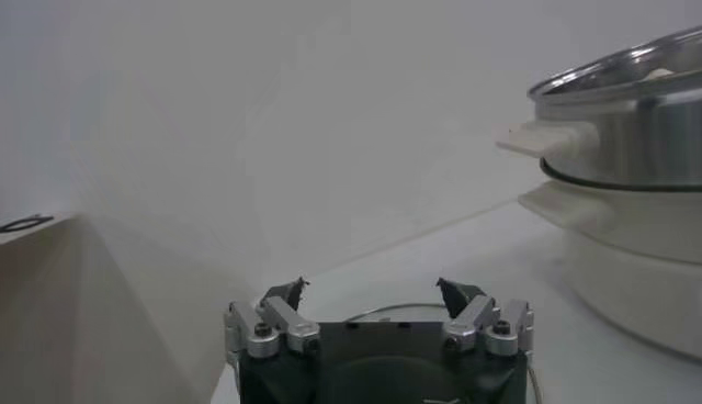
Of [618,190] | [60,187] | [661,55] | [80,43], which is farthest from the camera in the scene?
[60,187]

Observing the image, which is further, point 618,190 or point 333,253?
point 333,253

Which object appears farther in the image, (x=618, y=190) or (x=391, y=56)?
(x=391, y=56)

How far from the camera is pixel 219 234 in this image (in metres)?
0.633

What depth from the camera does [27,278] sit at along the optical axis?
0.619 metres

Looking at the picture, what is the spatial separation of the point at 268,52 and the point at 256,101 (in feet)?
0.255

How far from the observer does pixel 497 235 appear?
56.8 cm

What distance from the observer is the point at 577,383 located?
0.289m

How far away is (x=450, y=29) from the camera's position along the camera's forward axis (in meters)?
0.578

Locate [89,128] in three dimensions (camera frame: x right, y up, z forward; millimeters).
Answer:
(-416, 117, 563)

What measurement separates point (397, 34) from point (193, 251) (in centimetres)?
50.5

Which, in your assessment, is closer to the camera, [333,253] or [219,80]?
[219,80]

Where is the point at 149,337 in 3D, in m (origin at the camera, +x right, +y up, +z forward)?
(-0.383, -0.252, 0.675)

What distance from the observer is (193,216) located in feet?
2.033

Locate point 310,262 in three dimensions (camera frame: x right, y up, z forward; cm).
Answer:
(-7.7, -10.9, 66.5)

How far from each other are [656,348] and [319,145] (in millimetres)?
488

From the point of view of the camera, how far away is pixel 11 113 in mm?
547

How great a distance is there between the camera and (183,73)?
556mm

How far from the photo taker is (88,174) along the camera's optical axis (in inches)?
22.92

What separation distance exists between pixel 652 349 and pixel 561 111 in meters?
0.210

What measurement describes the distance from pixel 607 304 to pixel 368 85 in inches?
17.31

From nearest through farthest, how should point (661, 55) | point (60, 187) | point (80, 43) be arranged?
point (661, 55) < point (80, 43) < point (60, 187)

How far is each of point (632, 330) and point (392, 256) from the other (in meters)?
0.362
